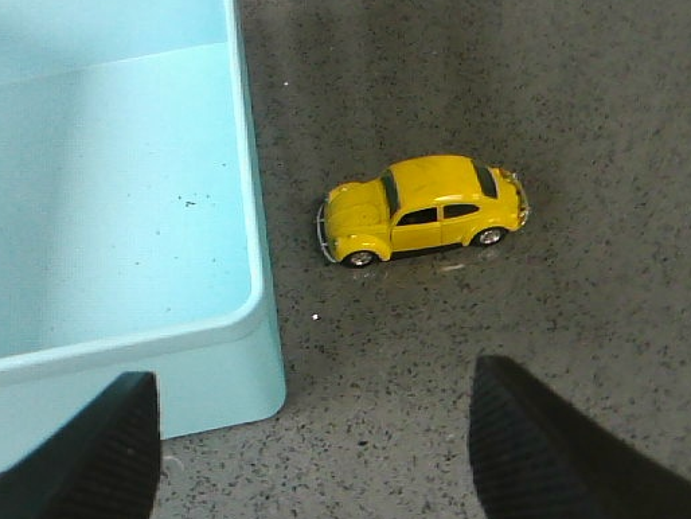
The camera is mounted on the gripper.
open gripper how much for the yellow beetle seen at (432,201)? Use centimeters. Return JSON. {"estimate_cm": 4.8}
